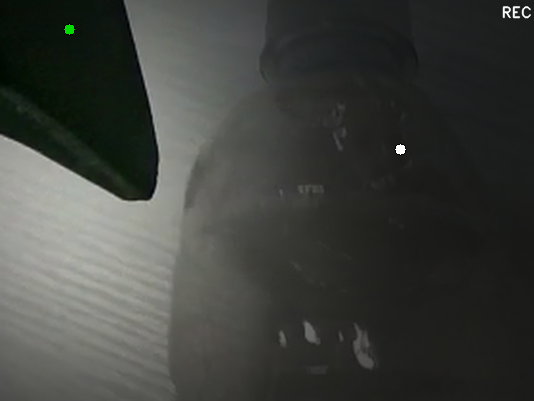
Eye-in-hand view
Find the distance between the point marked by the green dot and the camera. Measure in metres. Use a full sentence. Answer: From the lens, the point marked by the green dot is about 0.113 m away.
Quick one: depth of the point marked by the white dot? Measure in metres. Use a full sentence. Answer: In camera coordinates, the point marked by the white dot has a depth of 0.179 m.
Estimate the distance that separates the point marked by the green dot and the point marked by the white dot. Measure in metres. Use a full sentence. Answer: Measured in 3D, the distance from the point marked by the green dot to the point marked by the white dot is 0.091 m.
